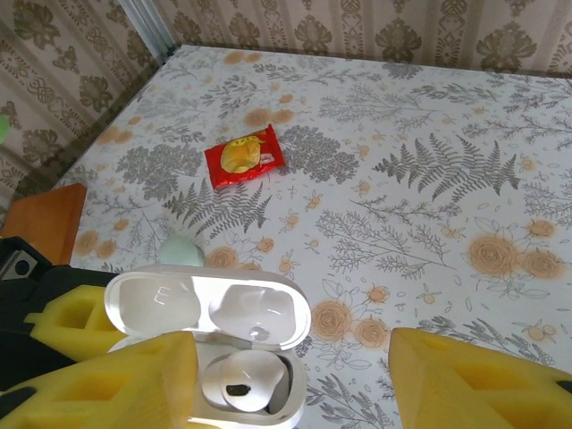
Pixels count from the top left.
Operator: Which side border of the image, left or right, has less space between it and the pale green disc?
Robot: Left.
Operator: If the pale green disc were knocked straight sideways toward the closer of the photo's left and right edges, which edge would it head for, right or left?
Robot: Left.
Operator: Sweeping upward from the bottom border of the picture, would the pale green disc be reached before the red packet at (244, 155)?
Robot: Yes.
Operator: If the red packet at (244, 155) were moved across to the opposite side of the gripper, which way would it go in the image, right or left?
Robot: Right.
